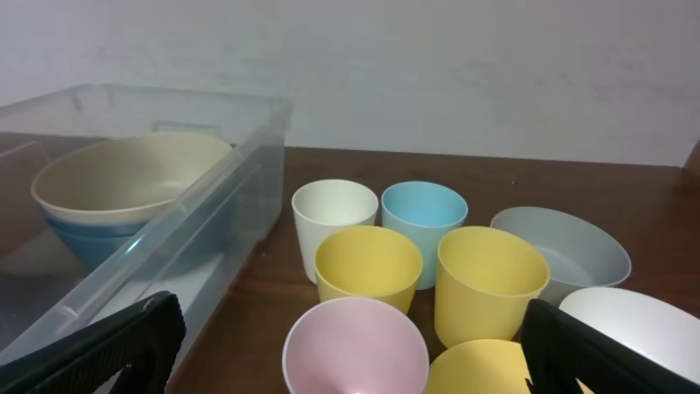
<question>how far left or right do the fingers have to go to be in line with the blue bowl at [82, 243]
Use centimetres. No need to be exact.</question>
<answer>About 21 cm to the left.</answer>
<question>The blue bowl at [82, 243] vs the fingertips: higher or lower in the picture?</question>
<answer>The blue bowl at [82, 243] is higher in the picture.</answer>
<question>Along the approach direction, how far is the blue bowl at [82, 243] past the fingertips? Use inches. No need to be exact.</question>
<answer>6 in more.</answer>
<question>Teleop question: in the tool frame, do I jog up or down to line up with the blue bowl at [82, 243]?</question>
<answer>It's down in the gripper's frame.</answer>
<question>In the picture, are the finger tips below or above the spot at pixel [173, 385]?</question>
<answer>In the picture, the finger tips are above the spot at pixel [173, 385].</answer>
